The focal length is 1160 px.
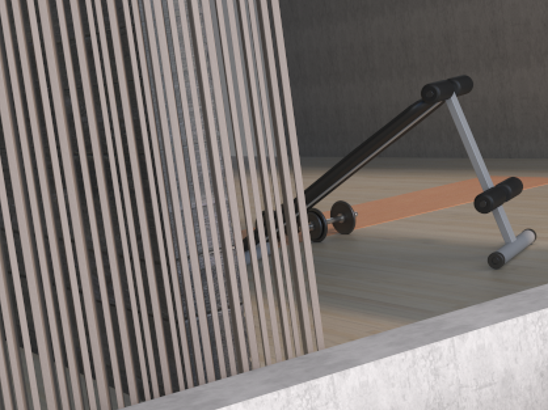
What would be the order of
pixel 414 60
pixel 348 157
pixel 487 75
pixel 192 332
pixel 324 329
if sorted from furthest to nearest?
pixel 414 60
pixel 487 75
pixel 348 157
pixel 324 329
pixel 192 332

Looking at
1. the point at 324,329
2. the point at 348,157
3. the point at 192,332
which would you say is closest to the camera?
the point at 192,332

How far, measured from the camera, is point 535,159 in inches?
312

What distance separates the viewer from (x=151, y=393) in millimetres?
3336

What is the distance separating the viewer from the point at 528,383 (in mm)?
2782

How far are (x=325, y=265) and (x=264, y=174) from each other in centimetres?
254

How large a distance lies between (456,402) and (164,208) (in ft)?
2.64

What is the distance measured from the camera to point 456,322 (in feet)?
9.11

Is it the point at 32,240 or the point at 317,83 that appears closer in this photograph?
the point at 32,240

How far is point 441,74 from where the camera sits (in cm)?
859

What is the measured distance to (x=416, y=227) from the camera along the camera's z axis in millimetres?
5808

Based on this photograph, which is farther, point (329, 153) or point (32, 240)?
point (329, 153)

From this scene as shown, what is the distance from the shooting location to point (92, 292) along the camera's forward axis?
7.99 ft

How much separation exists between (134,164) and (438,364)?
82 centimetres

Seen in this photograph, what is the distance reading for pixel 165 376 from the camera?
8.24 feet

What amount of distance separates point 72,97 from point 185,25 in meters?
0.31

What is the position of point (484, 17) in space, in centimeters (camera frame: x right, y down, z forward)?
(146, -130, 810)

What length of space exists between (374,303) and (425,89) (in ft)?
2.97

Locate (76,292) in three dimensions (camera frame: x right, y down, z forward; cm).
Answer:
(-41, 18, 239)

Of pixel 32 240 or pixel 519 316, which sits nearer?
pixel 32 240

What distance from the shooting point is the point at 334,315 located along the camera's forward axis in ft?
13.7

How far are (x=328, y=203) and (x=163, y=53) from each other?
4.66 metres

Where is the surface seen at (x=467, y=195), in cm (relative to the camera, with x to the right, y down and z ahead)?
(109, -5, 663)
